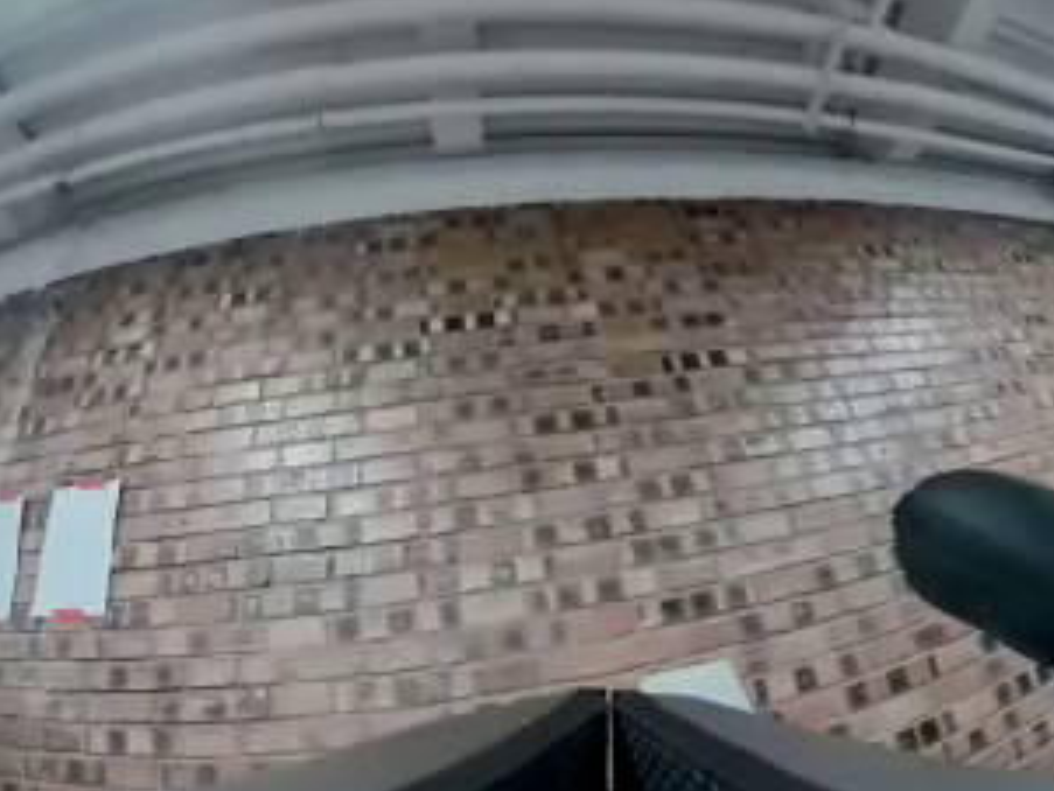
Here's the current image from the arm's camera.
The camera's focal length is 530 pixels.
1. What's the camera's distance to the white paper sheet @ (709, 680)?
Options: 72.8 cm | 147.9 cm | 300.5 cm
72.8 cm
